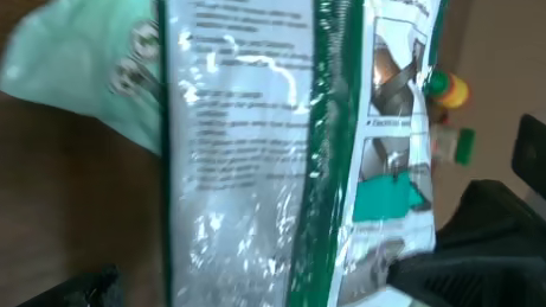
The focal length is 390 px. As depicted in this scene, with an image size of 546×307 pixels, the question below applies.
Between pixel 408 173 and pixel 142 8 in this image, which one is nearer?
pixel 142 8

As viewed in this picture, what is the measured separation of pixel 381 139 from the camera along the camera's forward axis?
15.2 centimetres

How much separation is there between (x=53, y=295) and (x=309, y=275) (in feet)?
0.355

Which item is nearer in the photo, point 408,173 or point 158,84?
point 158,84

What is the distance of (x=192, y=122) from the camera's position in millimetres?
139

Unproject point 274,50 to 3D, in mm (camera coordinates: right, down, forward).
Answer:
(1, -38, 141)

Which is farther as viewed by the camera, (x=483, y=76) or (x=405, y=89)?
(x=483, y=76)

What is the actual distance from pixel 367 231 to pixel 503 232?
0.298ft

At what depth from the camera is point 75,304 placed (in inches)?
3.18

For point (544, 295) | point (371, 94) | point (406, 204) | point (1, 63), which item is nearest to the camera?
point (544, 295)

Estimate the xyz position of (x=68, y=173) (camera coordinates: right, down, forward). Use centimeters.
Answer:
(-7.7, 0.7, 15.3)

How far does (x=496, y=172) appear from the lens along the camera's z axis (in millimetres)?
787

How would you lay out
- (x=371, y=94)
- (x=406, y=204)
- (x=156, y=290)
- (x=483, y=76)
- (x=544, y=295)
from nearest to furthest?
(x=544, y=295), (x=371, y=94), (x=406, y=204), (x=156, y=290), (x=483, y=76)

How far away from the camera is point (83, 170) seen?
0.158 metres

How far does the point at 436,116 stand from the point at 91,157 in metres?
0.660

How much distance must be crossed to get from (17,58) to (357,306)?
0.166 m

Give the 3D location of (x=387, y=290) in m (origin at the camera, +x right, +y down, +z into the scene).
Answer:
(0.059, 0.070, 0.191)

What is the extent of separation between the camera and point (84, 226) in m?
0.164

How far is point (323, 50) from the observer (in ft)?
0.473

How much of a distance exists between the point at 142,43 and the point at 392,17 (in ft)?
0.302

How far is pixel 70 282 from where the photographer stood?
0.275 feet

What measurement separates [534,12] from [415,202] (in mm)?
815

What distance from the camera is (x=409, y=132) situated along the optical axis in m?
0.157
